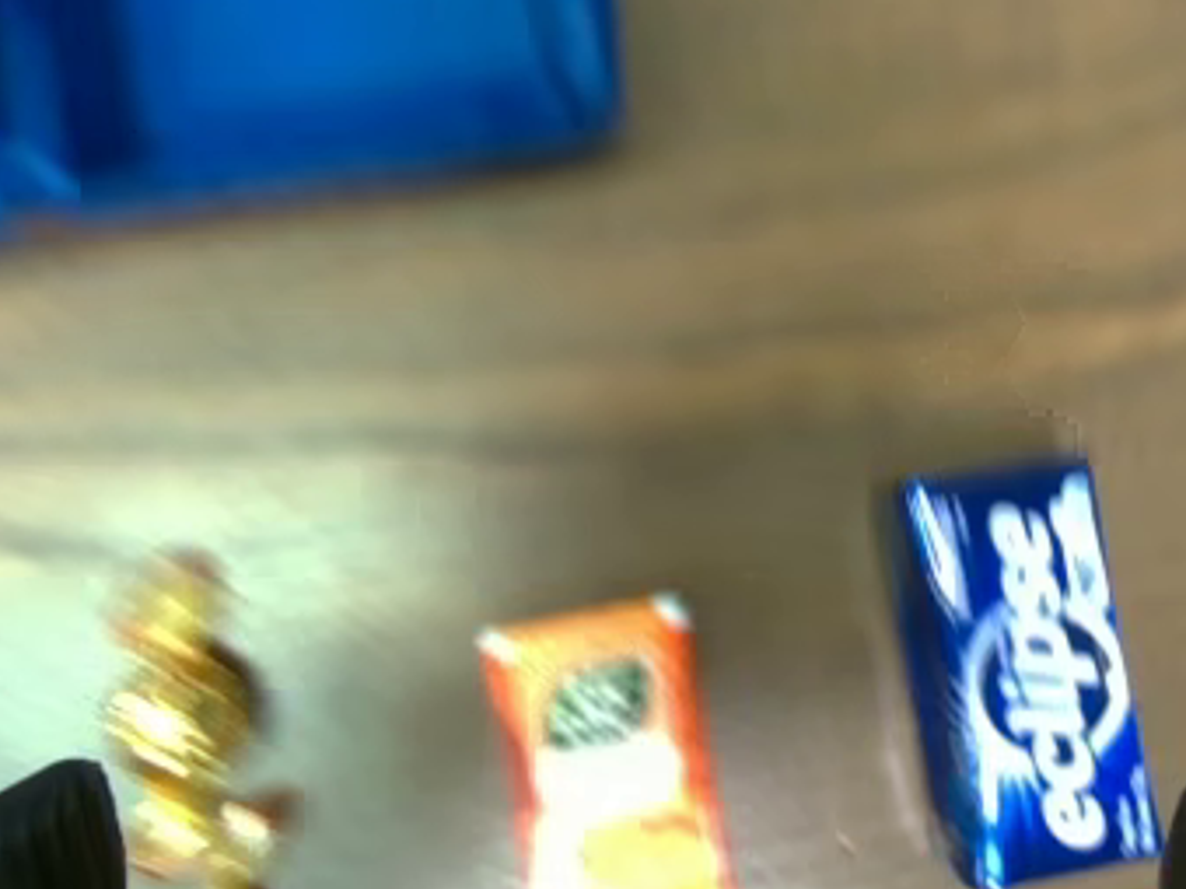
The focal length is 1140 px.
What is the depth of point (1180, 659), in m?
0.244
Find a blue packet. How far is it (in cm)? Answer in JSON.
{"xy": [1033, 754], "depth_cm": 21.2}
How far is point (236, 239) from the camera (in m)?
0.229
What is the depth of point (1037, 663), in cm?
21.4
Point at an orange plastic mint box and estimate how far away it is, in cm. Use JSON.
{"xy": [589, 670], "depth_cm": 21.1}
